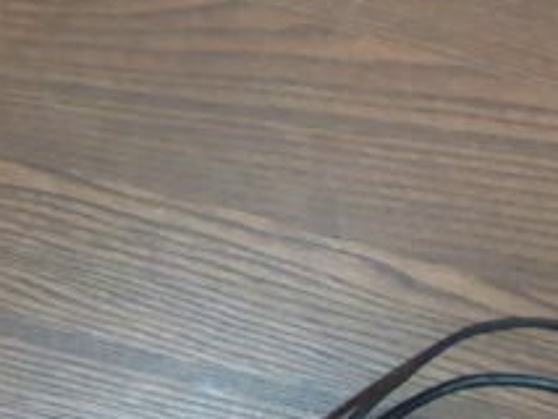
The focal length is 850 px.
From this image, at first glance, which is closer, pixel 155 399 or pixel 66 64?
pixel 155 399

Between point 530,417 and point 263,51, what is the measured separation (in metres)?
0.21

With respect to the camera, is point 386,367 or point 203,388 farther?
point 386,367

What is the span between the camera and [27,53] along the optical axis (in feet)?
1.28

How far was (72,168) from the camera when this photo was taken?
37.2 cm

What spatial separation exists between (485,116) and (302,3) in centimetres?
11.1

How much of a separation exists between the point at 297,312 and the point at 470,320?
0.08 m

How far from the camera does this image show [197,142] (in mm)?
397

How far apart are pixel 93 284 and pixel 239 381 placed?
0.241 ft

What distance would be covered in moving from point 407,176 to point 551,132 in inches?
3.60

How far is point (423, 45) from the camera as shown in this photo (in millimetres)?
464

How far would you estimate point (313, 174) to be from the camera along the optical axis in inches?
16.12

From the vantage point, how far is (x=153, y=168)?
1.262 feet

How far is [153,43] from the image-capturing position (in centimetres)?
41.4

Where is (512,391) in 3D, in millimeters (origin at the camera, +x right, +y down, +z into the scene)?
(102, 81, 392)

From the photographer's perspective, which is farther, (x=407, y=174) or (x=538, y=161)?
(x=538, y=161)

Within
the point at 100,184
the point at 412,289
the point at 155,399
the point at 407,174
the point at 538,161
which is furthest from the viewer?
the point at 538,161

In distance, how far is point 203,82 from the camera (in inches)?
16.26

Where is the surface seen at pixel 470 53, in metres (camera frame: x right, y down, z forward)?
(0.100, -0.083, 0.472)

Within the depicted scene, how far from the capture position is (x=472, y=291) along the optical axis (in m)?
0.41

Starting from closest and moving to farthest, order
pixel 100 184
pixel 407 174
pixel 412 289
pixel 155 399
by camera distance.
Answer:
pixel 155 399 → pixel 100 184 → pixel 412 289 → pixel 407 174

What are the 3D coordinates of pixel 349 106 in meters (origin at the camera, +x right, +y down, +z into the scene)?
(0.034, -0.051, 0.433)

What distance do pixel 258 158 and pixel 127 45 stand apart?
8.4 centimetres
